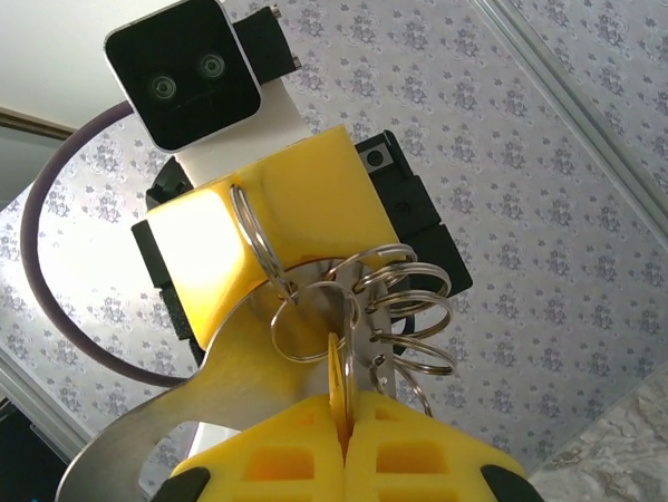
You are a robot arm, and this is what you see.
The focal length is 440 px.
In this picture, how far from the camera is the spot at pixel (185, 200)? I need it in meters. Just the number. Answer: 0.085
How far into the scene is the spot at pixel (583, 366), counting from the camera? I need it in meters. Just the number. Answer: 0.773
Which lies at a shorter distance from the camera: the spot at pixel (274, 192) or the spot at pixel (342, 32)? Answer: spot at pixel (274, 192)
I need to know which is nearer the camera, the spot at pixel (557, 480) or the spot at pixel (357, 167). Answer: spot at pixel (357, 167)
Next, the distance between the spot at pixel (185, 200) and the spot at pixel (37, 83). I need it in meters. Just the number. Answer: 2.684
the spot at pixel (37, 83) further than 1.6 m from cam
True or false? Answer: True
